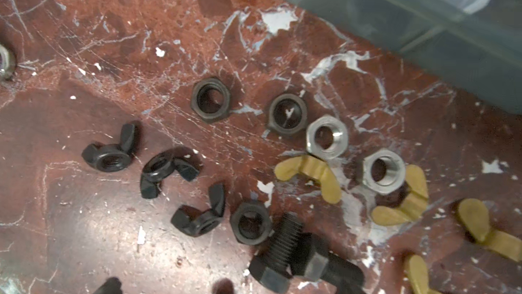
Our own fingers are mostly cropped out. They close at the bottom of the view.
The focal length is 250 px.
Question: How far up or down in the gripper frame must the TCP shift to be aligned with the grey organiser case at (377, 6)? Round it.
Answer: up 4in

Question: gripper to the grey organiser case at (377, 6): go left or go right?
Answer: right

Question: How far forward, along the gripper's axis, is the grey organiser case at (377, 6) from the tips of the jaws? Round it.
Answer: 3in

